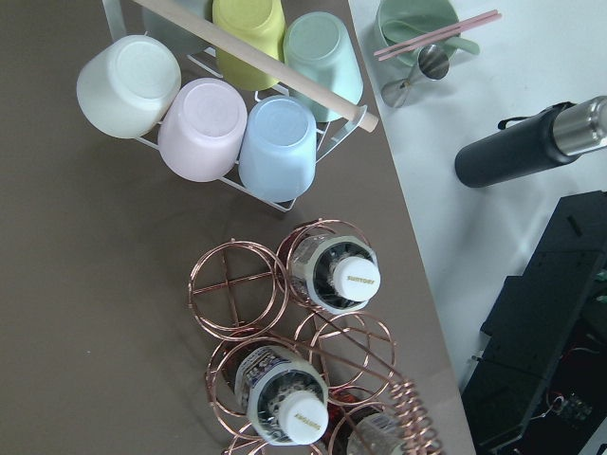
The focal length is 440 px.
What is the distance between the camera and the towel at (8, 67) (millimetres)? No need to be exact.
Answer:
not in the image
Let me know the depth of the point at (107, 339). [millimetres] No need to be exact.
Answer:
458 mm
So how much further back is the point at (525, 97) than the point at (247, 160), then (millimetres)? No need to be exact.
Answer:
332 mm
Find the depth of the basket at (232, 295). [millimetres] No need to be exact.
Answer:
489 mm
